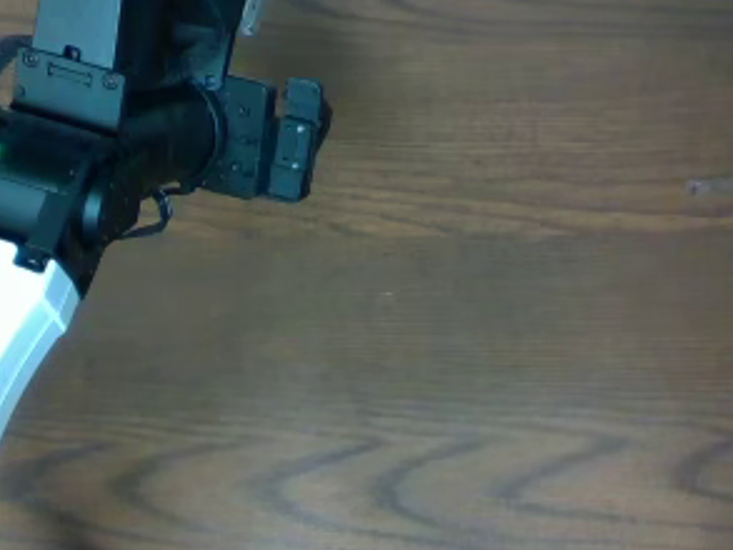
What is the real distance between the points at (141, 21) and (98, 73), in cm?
3.3
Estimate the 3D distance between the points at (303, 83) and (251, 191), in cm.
6.4
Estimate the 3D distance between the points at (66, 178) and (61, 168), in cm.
0.5
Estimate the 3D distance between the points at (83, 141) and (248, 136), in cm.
15.7
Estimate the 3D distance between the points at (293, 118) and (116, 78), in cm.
15.0
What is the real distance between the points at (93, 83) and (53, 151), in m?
0.051
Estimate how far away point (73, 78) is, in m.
0.496
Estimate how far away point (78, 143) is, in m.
0.462
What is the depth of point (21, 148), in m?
0.459
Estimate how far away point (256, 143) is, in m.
0.606
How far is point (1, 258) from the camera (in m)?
0.444
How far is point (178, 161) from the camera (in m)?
0.576
